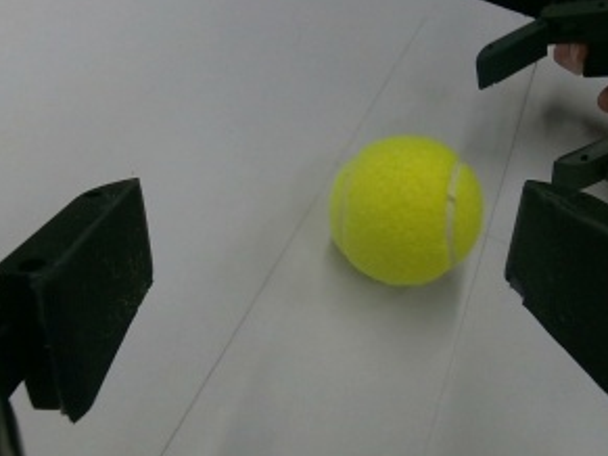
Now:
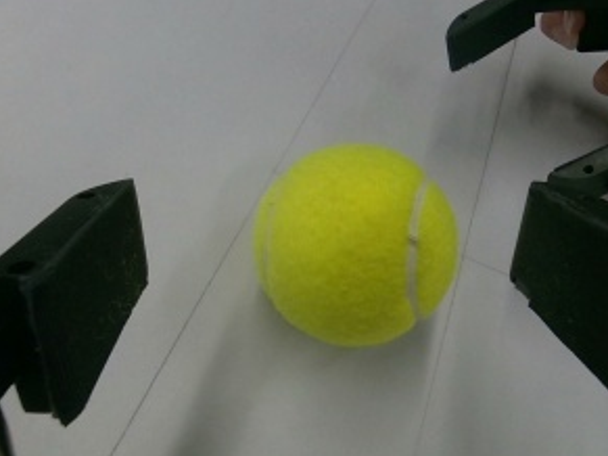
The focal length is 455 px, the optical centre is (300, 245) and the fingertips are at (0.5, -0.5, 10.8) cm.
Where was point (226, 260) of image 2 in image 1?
[301, 226]
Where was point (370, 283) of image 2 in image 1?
[420, 226]
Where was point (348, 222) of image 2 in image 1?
[406, 183]
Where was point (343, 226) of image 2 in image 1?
[402, 186]
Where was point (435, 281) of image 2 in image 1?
[466, 230]
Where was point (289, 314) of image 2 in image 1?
[356, 256]
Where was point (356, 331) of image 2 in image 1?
[408, 266]
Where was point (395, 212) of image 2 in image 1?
[439, 178]
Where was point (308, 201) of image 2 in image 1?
[376, 170]
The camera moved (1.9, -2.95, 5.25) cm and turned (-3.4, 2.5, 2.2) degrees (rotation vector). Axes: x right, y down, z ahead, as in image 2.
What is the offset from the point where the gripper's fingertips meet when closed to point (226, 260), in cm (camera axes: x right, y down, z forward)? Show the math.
Match in image 1: (301, 226)
Lens distortion: small
With the camera's turn undone = (301, 226) rotated by (3.4, -2.5, -2.2) degrees = (280, 199)
Shift in y = 199 - 260 = -61 px
Pixels from centre = 199 - 245 = -46 px
Depth = (focal length * move down - pixels from centre * move ahead) / shift = (455 * (-2.95) - (-46) * 5.25) / (-61) = (-1342.25 - (-241.5)) / (-61) = -1100.75 / (-61) = 18.0 cm
Right of the camera = (x - centre x) * depth / focal length = (226 - 300) * 18.0 / 455 = -2.9 cm
Down from the camera = (y - centre y) * depth / focal length = (260 - 245) * 18.0 / 455 = 0.6 cm
From the fingertips = (right, down, depth) - fingertips = (-2.9, 0.6, 18.0) - (0.5, -0.5, 10.8) = (-3.4, 1.1, 7.2) cm
Between the fingers? no
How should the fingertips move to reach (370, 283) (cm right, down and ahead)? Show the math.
Match in image 1: (420, 226)
Lens distortion: small
With the camera's turn undone = (420, 226) rotated by (3.4, -2.5, -2.2) degrees = (398, 195)
Shift in y = 195 - 283 = -88 px
Pixels from centre = 195 - 245 = -50 px
Depth = (focal length * move down - pixels from centre * move ahead) / shift = (455 * (-2.95) - (-50) * 5.25) / (-88) = (-1342.25 - (-262.5)) / (-88) = -1079.75 / (-88) = 12.3 cm
Right of the camera = (x - centre x) * depth / focal length = (370 - 300) * 12.3 / 455 = 1.9 cm
Down from the camera = (y - centre y) * depth / focal length = (283 - 245) * 12.3 / 455 = 1.0 cm
From the fingertips = (right, down, depth) - fingertips = (1.9, 1.0, 12.3) - (0.5, -0.5, 10.8) = (1.4, 1.5, 1.5) cm
Between the fingers? no
